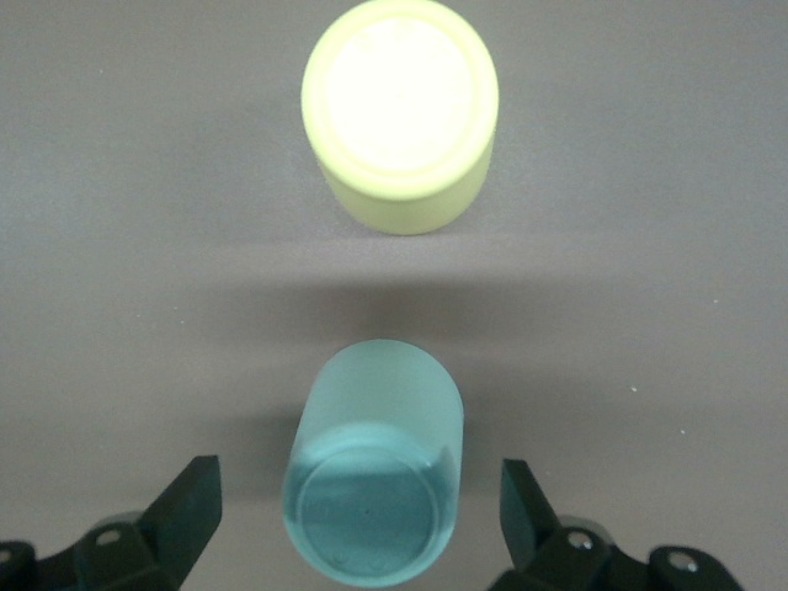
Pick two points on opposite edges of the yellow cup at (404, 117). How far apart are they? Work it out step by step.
Real span ≈ 5.5 cm
Edge pixels: (303, 117), (496, 117)
Span in the image = 496 − 303 = 193 px
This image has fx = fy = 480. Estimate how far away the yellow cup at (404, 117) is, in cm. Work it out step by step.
Distance = focal length × real span ÷ span in the image = 480 × 5.5 ÷ 193 = 13.7 cm
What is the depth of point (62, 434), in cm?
23.6
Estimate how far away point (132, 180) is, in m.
0.219
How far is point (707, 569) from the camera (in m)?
0.093
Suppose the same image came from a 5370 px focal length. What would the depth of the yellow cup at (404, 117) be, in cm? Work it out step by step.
Distance = focal length × real span ÷ span in the image = 5370 × 5.5 ÷ 193 = 153.0 cm
